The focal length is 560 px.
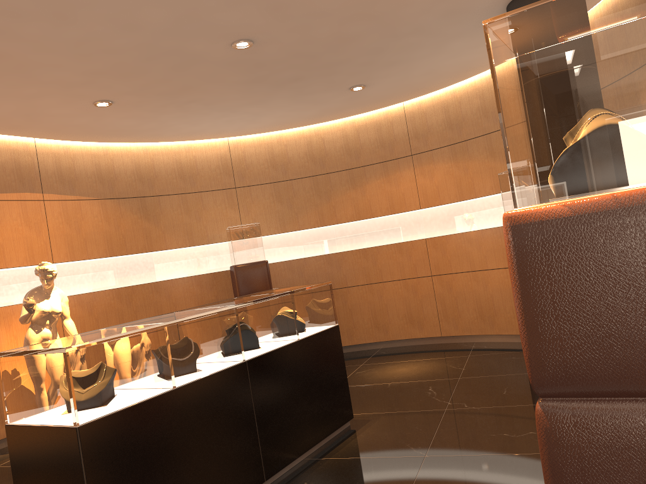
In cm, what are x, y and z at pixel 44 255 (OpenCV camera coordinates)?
(-321, 16, 644)

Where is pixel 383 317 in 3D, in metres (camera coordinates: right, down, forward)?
(0.85, 1.07, 7.91)

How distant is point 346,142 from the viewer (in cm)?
799

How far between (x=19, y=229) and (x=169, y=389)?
163 inches

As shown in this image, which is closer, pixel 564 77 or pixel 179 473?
pixel 564 77

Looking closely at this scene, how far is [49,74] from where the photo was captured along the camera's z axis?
467 centimetres

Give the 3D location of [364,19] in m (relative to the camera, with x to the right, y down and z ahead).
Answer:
(0.34, -1.83, 4.60)

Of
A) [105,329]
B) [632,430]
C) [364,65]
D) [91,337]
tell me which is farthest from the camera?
[364,65]

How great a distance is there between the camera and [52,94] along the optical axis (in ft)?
16.9

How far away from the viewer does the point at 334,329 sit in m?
4.67

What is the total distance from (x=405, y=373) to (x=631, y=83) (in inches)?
208

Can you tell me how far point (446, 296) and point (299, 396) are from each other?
3855 mm

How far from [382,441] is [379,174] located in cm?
441

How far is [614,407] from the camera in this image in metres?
1.34

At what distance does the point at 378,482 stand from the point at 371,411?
1533 mm

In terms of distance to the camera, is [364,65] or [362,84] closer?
[364,65]

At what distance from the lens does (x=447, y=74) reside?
657 cm

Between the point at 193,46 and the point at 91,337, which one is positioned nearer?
the point at 91,337

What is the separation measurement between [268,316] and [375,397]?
2016 millimetres

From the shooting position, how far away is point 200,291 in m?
7.76

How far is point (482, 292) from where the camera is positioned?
7.15 meters

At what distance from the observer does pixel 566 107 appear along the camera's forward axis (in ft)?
4.50

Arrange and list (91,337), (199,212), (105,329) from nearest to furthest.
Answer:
(91,337), (105,329), (199,212)
